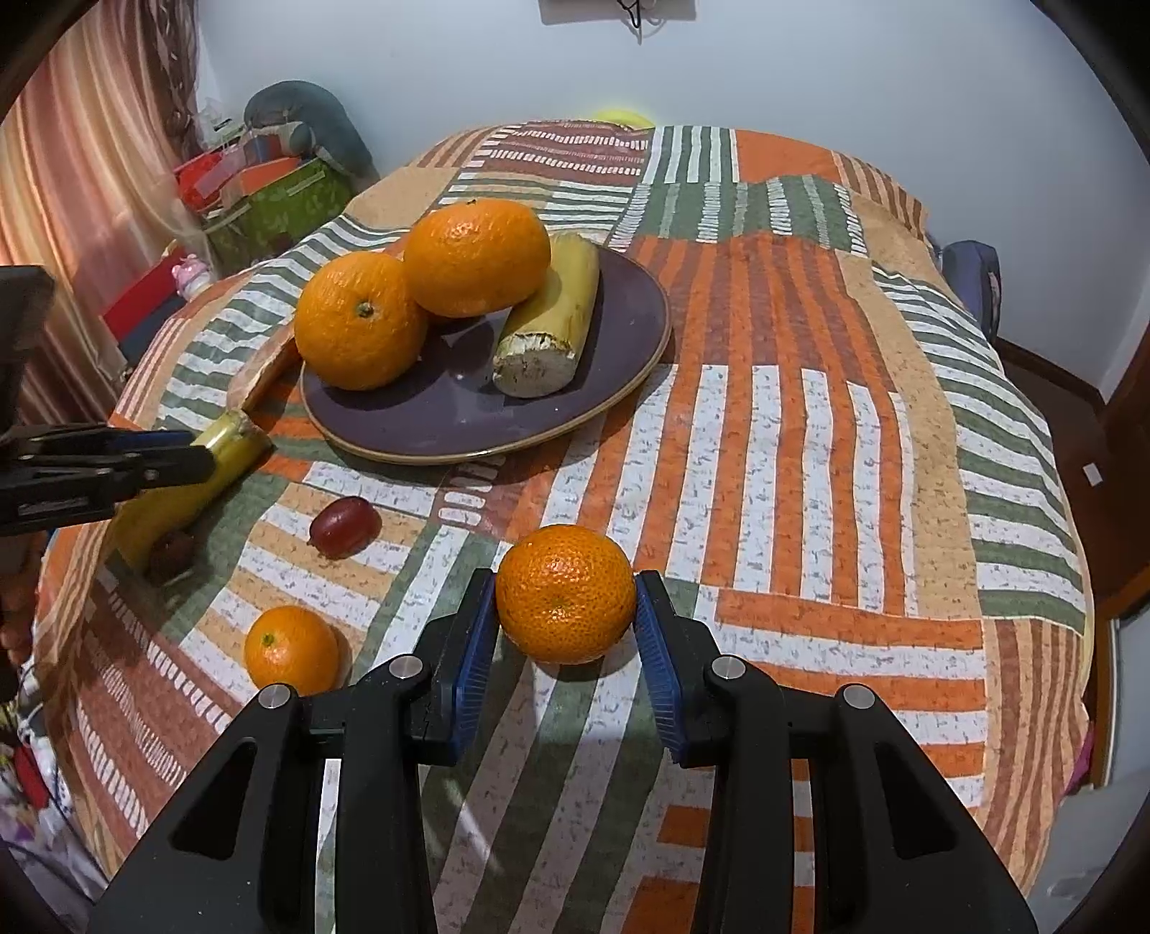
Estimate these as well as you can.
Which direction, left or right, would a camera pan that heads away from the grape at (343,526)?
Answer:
right
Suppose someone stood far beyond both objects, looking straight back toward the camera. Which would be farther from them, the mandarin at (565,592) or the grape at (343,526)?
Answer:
the mandarin
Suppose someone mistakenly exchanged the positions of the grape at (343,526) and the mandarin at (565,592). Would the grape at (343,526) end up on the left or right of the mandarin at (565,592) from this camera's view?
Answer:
right
